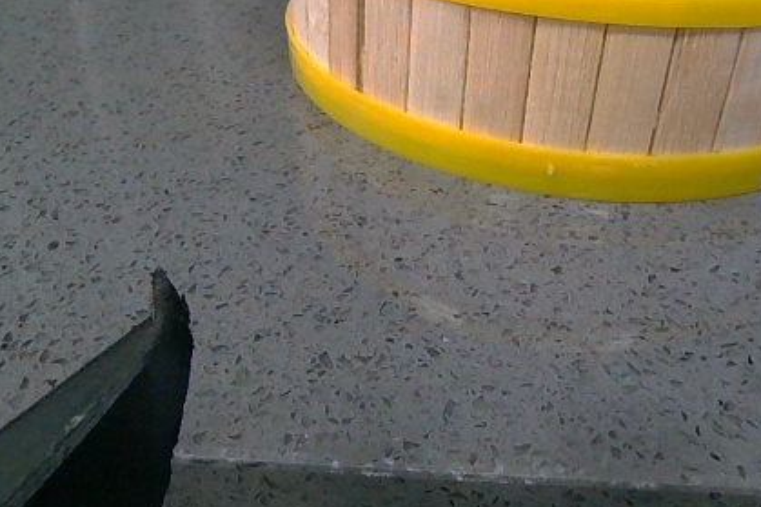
gap between jaw tips and the yellow-rimmed wooden steamer basket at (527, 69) (inches)? Just the number.
Answer:
4.2
